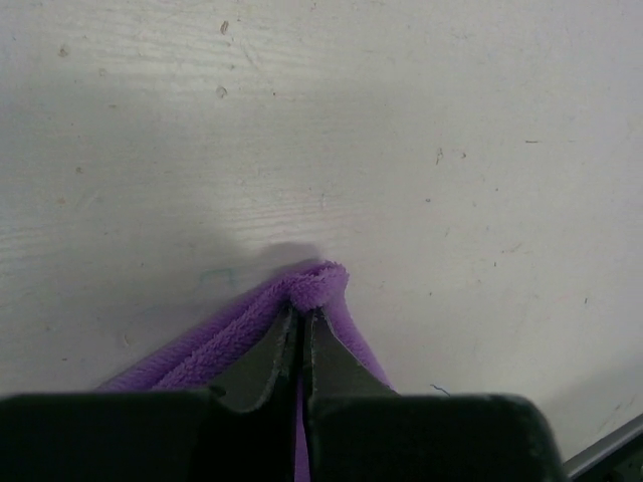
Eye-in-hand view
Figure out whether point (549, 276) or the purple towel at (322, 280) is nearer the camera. the purple towel at (322, 280)
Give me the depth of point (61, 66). about 103 millimetres
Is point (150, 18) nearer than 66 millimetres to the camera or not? no
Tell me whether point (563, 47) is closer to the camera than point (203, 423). no
